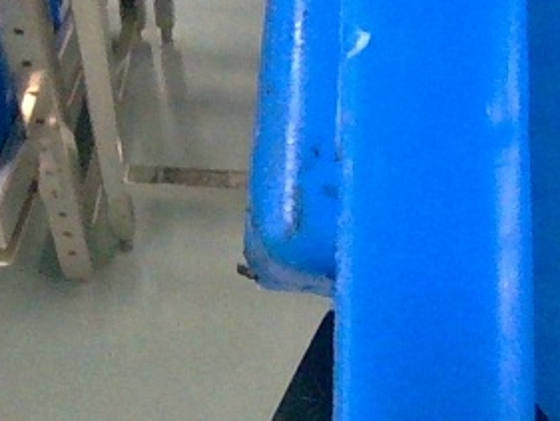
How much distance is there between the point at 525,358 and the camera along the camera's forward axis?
0.06m

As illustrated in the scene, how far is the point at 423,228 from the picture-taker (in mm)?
63

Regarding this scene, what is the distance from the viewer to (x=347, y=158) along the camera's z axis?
0.212 ft

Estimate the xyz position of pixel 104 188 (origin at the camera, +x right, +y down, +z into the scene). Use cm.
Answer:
(-27.6, -3.7, 130.2)

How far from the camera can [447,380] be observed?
62mm

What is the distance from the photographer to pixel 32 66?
40.01 inches

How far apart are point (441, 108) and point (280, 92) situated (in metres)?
0.02

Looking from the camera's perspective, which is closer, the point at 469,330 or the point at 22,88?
the point at 469,330

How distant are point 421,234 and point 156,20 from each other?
5.747ft

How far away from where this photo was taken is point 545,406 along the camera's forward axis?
217 millimetres

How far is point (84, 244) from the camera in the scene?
4.267ft

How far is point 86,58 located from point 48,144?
129 mm

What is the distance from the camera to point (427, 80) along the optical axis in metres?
0.07

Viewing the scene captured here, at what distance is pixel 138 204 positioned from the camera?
150.5cm

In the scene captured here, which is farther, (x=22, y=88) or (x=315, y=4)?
(x=22, y=88)

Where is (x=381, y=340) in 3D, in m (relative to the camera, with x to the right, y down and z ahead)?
(0.008, 0.010, 0.063)

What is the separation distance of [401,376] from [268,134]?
0.03 metres

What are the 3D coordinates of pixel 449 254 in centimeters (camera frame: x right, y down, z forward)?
(1.3, 0.3, 6.3)
